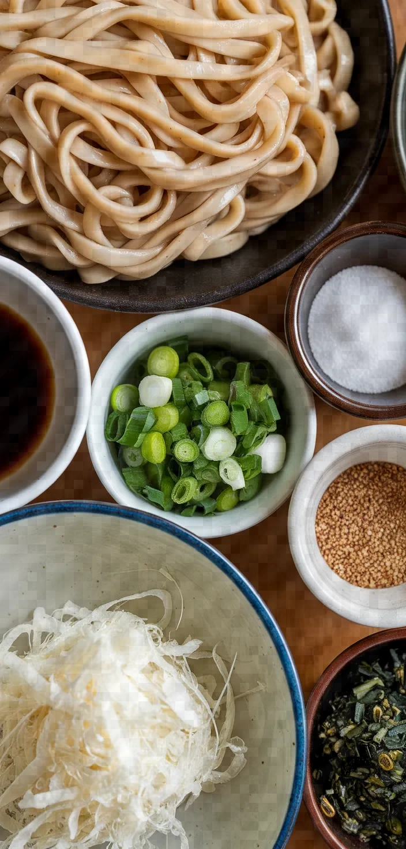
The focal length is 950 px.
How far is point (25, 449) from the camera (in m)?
0.395
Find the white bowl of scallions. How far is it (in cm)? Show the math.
Position in the image: (201, 421)
Endpoints: (102, 363), (298, 476)
Apparent size = √((298 − 102)² + (476 − 363)²) = 226 px
Actual size ≈ 9.6 cm
Depth = focal length × actual size ÷ apparent size = 950 × 9.6 ÷ 226 = 40.4 cm
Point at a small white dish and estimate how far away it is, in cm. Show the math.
Position in the image: (233, 341)
Endpoints: (122, 338), (292, 485)
Apparent size = √((292 − 122)² + (485 − 338)²) = 225 px
Actual size ≈ 9.4 cm
Depth = focal length × actual size ÷ apparent size = 950 × 9.4 ÷ 225 = 39.7 cm
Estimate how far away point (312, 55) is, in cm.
39.9
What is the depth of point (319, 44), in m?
0.411
